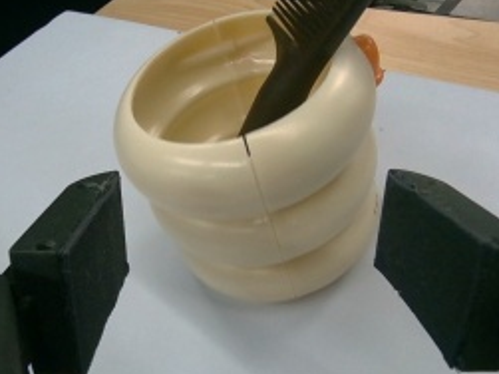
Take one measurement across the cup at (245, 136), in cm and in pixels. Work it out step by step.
Real span ≈ 12.8 cm
Edge pixels: (245, 12), (245, 299)
Span in pixels = 299 − 12 = 287 px
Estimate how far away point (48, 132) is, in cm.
35.9
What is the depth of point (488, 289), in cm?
7.4
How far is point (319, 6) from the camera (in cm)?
14.4
